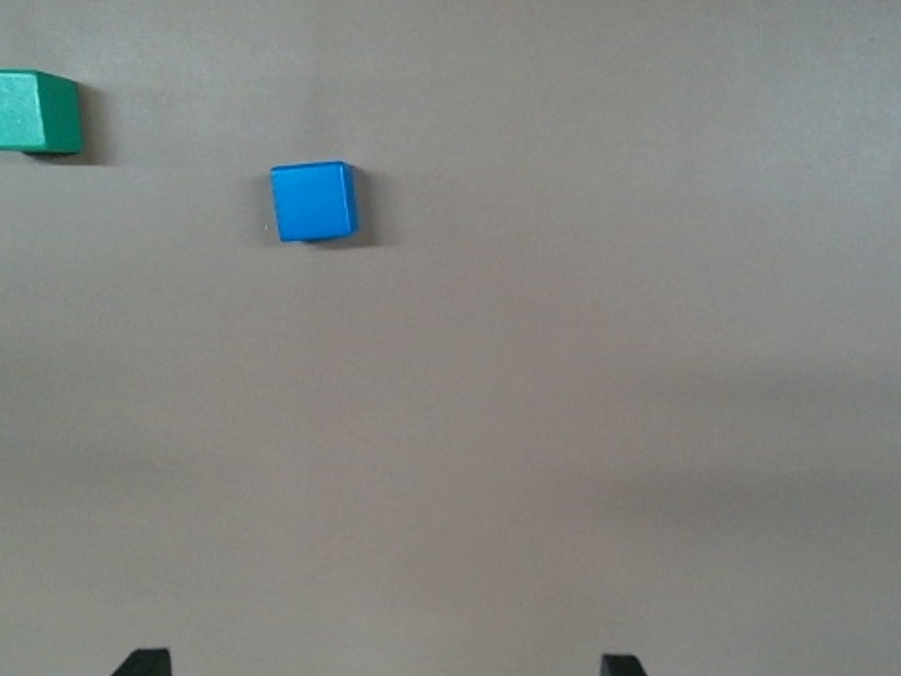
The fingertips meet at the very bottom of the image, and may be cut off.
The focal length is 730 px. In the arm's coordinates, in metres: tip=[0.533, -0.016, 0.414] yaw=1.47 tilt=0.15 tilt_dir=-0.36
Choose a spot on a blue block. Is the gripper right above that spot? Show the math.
Blue block: pixel (315, 194)
Going straight down, the gripper lands at: (443, 346)
Offset right in the picture ≈ -0.083 m
Offset up in the picture ≈ 0.113 m
Picture right, in the arm's axes = (cos(yaw), sin(yaw)) = (cos(1.47), sin(1.47)) = (0.101, 0.995)
Picture up, in the arm's axes = (-sin(yaw), cos(yaw)) = (-0.995, 0.101)
Move = offset right · picture right + offset up · picture up = -0.083 · (0.101, 0.995) + 0.113 · (-0.995, 0.101) = (-0.121, -0.071) m
Target = tip + move = (0.533, -0.016) + (-0.121, -0.071) = (0.412, -0.087) m
Distance to move = √((-0.121)² + (-0.071)²) = 0.140 m
Lined up (within 0.02 m)? 0.140 ≥ 0.02, so no
